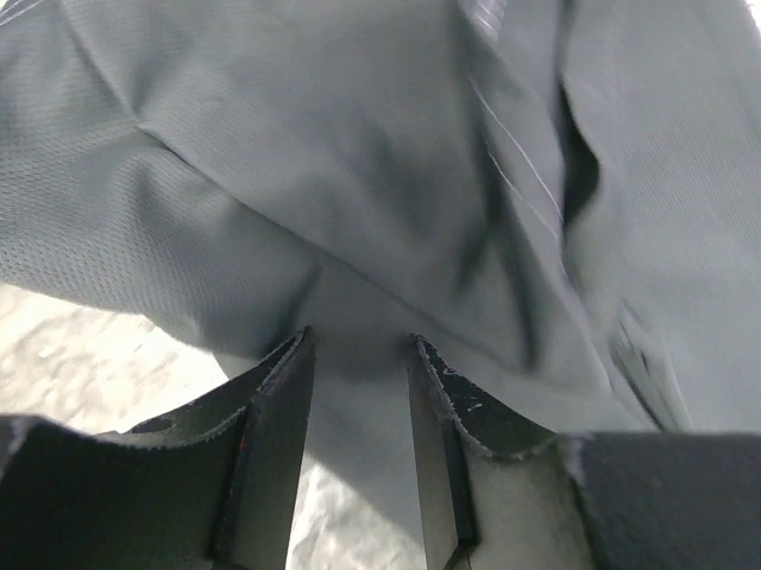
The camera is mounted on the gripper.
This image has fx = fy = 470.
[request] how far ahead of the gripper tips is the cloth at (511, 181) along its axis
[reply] About 4.1 cm.
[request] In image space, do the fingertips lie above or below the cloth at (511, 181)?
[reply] Below.
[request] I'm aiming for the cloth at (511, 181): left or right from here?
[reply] Right.
